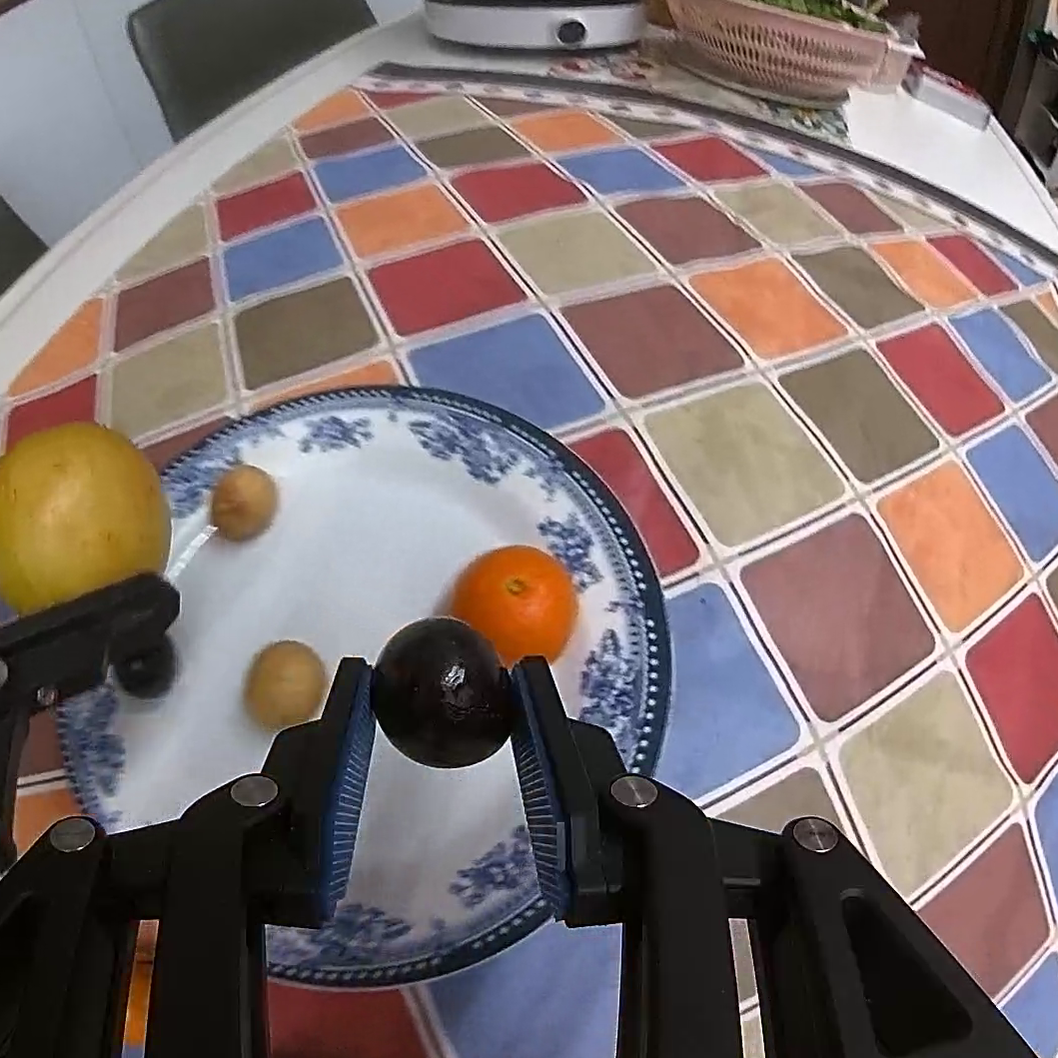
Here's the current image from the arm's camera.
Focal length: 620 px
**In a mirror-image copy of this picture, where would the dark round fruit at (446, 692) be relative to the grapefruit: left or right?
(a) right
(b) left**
b

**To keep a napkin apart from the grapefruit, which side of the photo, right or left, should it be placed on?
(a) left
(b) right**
b

